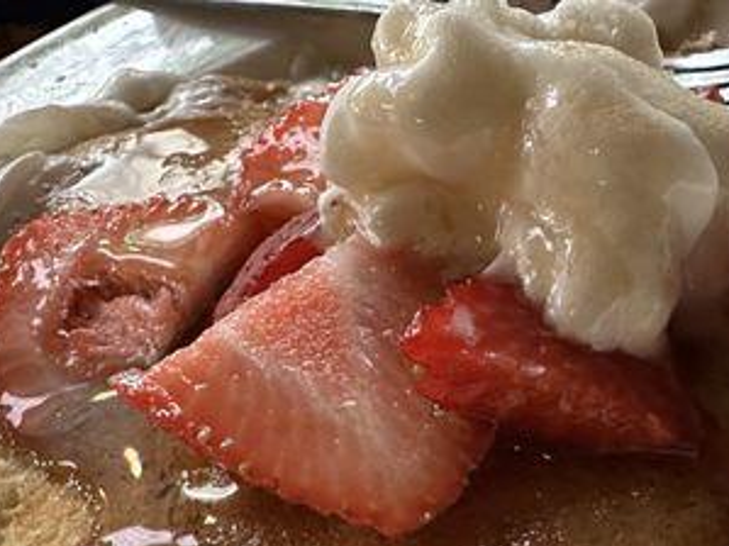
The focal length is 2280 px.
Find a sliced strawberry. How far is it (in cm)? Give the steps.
Position in the image: (318, 396)
Opposite edges: (118, 376), (479, 454)
Size in pixels = sqrt((479 - 118)^2 + (454 - 376)^2) = 369 px
Physical size: about 4.0 cm
Depth = focal length * physical size / size in pixels = 2280 * 4.0 / 369 = 24.7 cm
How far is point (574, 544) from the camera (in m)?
0.239
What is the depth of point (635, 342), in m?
0.240
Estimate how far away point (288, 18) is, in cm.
35.9
